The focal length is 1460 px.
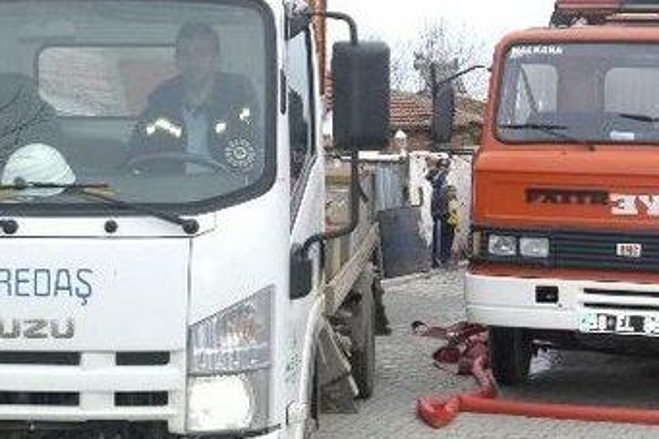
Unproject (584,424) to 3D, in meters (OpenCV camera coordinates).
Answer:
(1.62, 1.30, 9.20)

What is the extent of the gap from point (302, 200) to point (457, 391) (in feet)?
15.0

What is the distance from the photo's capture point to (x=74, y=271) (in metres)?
5.37

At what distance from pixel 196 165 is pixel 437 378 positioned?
235 inches

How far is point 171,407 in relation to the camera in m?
5.37

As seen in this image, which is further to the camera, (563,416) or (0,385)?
(563,416)

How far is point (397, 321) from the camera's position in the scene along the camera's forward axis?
50.0 ft

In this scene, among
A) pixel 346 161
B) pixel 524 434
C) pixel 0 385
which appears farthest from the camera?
pixel 524 434

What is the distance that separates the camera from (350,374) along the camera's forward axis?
32.1 ft

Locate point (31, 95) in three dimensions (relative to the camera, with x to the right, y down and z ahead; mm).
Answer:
(-1164, -484, 5776)

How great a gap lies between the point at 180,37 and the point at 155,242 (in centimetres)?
91

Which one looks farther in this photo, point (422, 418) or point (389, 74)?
point (422, 418)

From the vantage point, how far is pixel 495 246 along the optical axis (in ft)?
31.3

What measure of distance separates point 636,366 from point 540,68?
3071 millimetres

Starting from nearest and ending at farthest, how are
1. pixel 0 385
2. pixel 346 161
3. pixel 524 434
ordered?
pixel 0 385
pixel 346 161
pixel 524 434

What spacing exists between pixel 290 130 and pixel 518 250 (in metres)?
3.76

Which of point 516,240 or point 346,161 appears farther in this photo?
point 516,240

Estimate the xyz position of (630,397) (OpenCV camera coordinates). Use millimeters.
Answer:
(2147, 1267, 10308)

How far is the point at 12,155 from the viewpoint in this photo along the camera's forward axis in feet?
18.6

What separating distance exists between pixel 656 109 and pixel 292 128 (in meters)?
4.17

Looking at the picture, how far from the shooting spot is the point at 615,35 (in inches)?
387

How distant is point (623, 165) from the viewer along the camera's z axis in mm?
9165

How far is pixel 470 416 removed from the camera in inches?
373
